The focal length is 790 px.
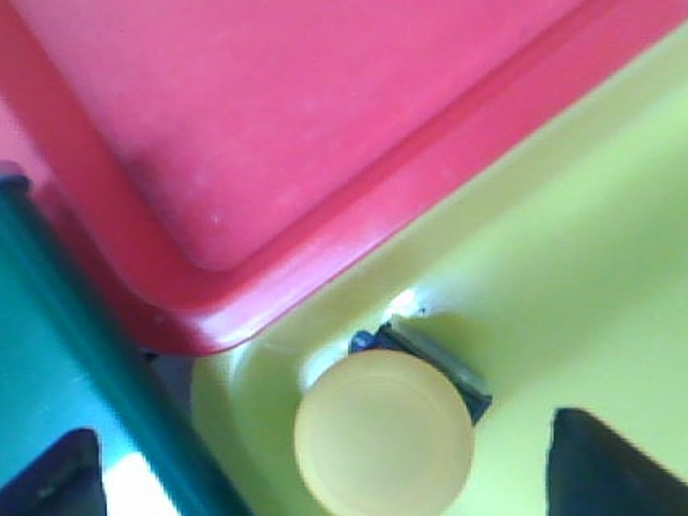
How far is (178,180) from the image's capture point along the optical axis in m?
0.239

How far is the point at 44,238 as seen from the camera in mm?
189

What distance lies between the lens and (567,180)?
0.226 metres

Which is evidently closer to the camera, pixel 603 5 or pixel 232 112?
pixel 603 5

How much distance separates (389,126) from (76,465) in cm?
15.3

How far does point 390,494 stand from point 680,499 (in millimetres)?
80

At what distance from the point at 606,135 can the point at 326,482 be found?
127mm

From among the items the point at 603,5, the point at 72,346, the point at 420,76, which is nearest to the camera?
the point at 72,346

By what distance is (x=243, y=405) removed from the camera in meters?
0.227

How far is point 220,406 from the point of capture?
0.232 metres

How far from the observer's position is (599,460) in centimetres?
9.7

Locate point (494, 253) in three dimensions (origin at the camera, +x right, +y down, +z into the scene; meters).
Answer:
(0.043, -0.001, 0.226)

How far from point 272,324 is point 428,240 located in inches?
1.96

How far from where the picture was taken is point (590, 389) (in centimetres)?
22.5

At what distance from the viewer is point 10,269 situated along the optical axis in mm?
179

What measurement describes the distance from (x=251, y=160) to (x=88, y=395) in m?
0.090

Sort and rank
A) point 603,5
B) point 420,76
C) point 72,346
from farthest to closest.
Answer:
1. point 420,76
2. point 603,5
3. point 72,346

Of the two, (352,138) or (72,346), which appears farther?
(352,138)

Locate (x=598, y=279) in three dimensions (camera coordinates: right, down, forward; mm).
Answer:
(71, 6, 225)

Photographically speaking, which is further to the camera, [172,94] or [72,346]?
[172,94]

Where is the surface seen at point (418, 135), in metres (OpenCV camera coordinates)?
(0.021, -0.034, 0.222)

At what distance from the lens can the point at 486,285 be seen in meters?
0.228

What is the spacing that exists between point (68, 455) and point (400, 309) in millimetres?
137
